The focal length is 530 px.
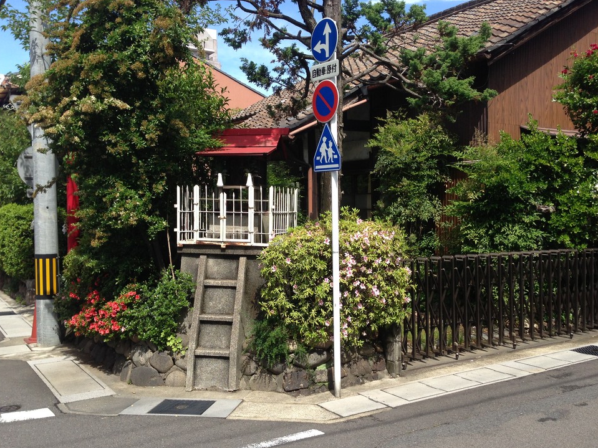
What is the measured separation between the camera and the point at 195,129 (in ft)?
26.9

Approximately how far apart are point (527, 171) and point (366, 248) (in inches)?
185

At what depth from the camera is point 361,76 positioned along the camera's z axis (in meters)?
9.74

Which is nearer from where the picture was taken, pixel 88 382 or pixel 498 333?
pixel 88 382

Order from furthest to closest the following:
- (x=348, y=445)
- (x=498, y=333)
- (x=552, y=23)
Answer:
1. (x=552, y=23)
2. (x=498, y=333)
3. (x=348, y=445)

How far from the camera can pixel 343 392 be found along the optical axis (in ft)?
21.8

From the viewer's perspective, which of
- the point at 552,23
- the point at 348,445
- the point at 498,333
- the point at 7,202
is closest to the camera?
the point at 348,445

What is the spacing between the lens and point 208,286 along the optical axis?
7499 millimetres

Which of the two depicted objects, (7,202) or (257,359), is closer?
(257,359)

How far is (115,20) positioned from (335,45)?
3330 mm

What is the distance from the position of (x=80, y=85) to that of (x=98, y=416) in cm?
430

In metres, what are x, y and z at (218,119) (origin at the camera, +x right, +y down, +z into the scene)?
(-1.38, -1.80, 9.13)

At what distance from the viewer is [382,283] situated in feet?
21.9

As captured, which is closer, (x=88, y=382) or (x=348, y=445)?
(x=348, y=445)

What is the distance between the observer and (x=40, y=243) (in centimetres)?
1006

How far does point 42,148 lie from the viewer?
911cm

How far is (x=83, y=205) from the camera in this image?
7.97 metres

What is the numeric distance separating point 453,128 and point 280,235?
664 centimetres

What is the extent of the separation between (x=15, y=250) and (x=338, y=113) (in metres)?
11.1

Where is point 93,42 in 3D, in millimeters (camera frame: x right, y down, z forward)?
(-2958, -2626, 7686)

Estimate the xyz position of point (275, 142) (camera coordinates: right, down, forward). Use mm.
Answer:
(-354, -1224, 7946)

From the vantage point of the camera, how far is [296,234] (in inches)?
271

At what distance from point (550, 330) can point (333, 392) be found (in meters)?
4.70
